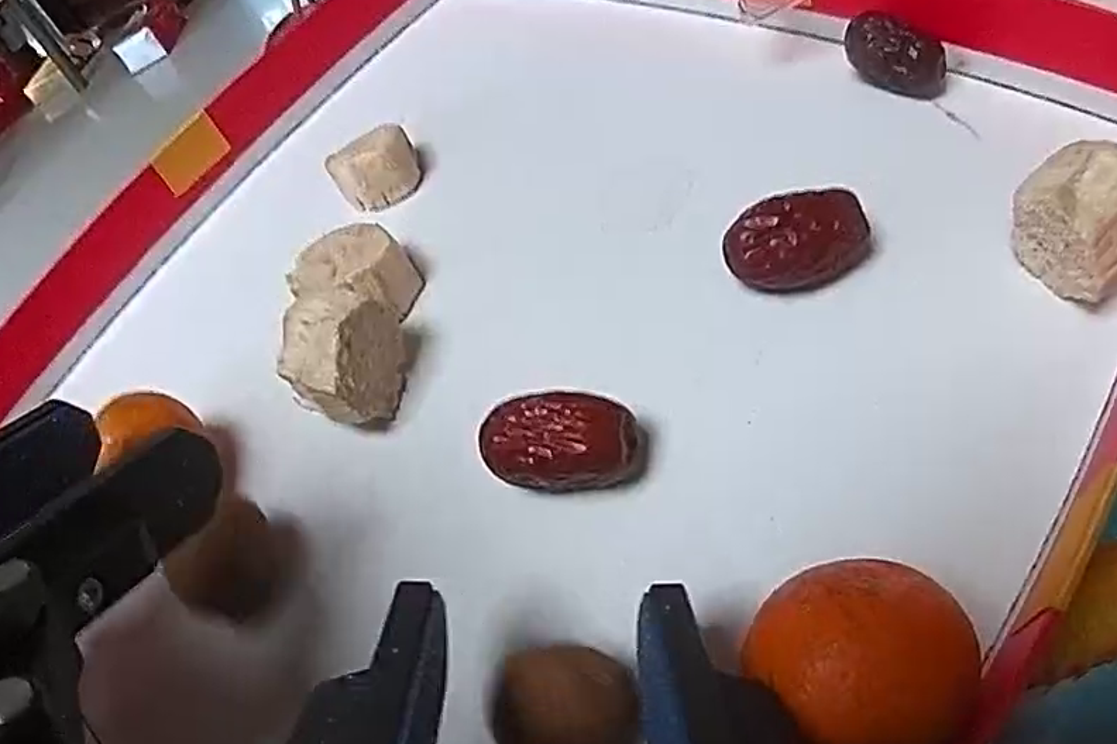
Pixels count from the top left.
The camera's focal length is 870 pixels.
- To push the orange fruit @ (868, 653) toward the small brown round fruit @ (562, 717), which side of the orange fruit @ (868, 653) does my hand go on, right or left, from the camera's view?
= right
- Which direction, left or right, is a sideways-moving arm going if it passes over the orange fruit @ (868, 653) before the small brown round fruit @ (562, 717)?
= left
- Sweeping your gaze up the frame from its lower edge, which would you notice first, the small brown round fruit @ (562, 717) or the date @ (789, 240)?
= the small brown round fruit
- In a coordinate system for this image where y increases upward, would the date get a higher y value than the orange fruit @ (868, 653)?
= yes
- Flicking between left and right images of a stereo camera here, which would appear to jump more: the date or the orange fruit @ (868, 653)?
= the orange fruit
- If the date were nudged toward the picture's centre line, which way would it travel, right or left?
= left
